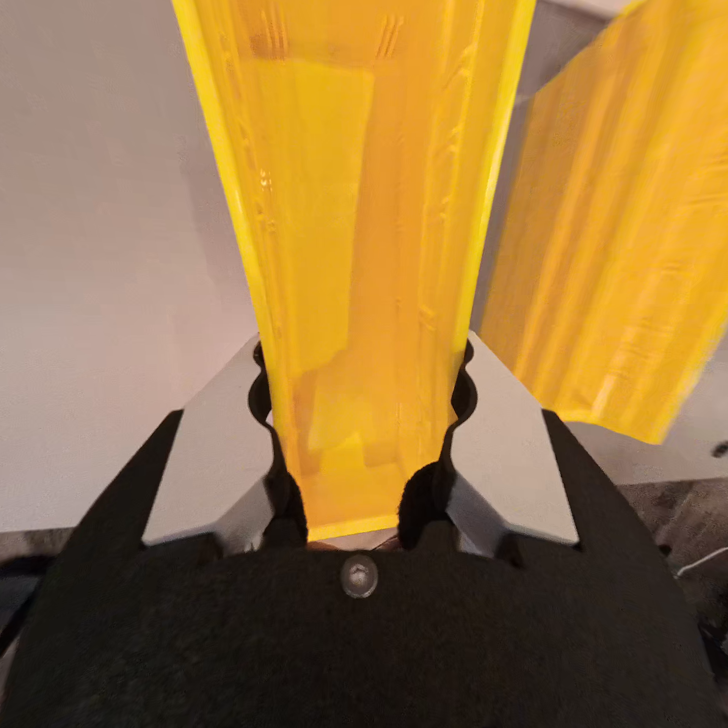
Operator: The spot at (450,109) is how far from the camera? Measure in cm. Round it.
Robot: 12 centimetres
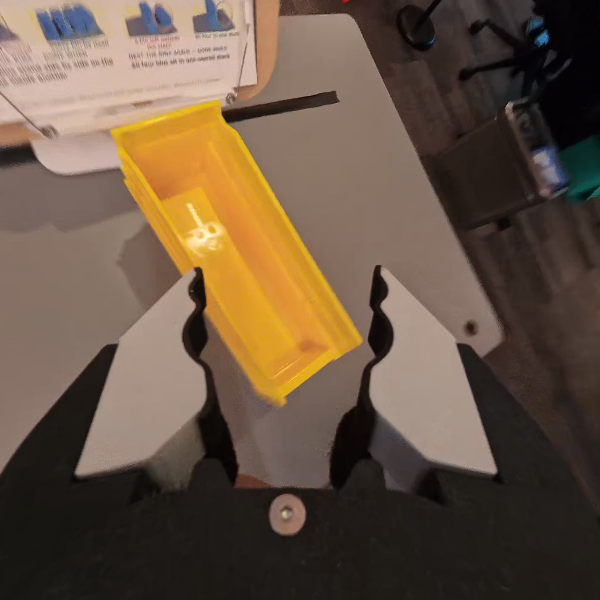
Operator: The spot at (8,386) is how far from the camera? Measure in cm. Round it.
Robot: 34 centimetres
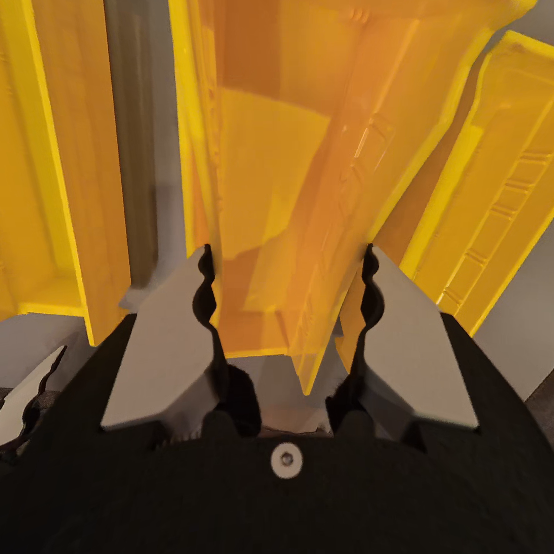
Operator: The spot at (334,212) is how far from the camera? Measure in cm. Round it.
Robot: 20 centimetres
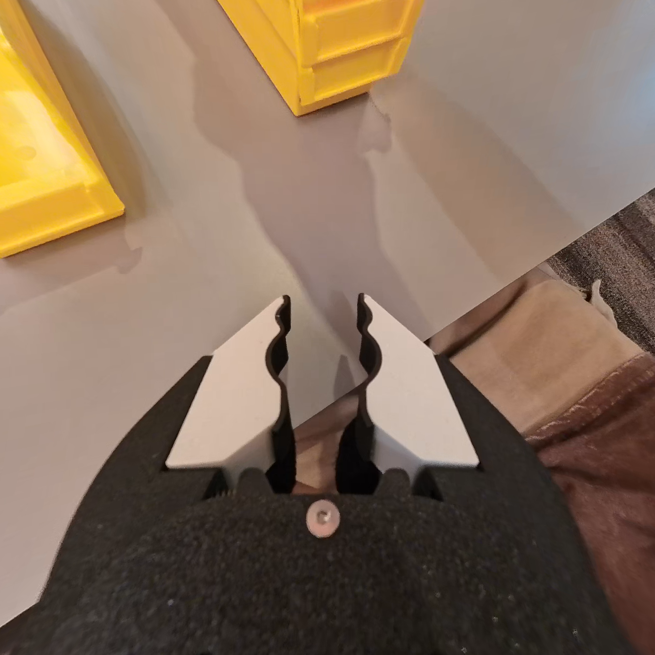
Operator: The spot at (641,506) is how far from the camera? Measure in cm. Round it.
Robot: 20 centimetres
